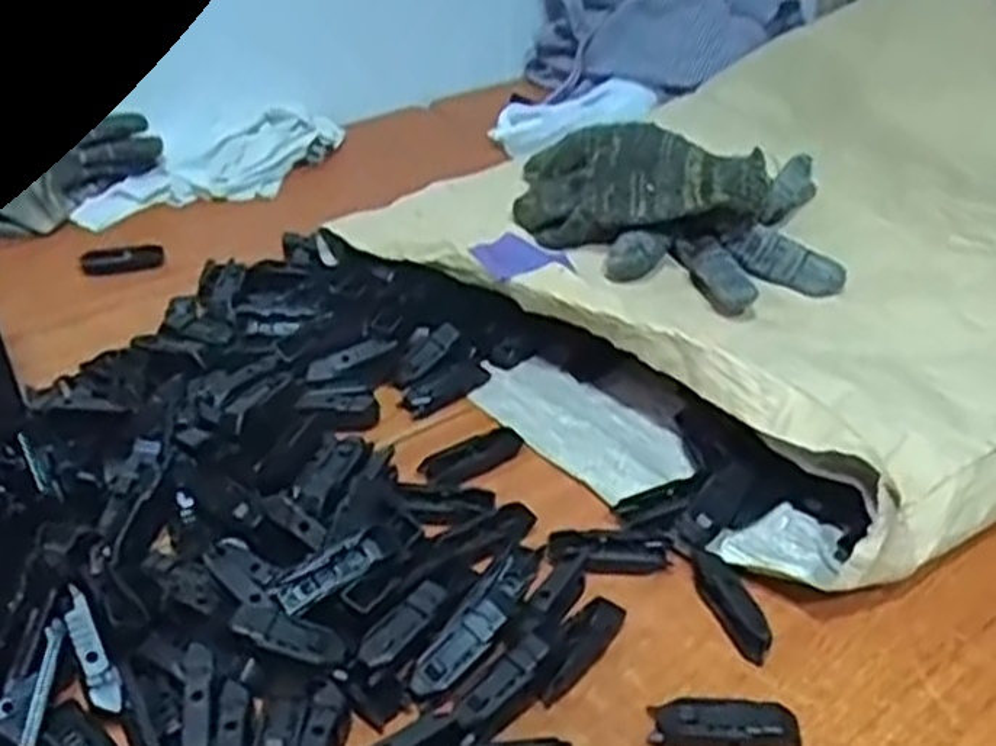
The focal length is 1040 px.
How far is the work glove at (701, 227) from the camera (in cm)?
74.7
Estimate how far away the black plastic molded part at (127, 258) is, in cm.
86.0
